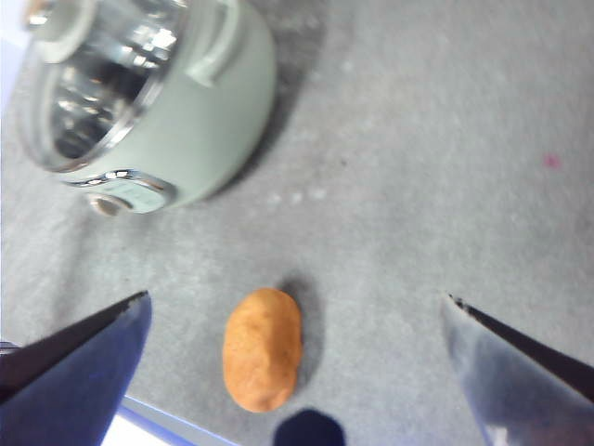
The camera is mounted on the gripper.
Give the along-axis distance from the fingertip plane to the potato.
14.3 cm forward.
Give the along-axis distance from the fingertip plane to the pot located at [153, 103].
22.3 cm forward.
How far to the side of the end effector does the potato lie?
Something like 3.1 cm left.
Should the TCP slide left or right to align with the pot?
Left, as far as I can tell.
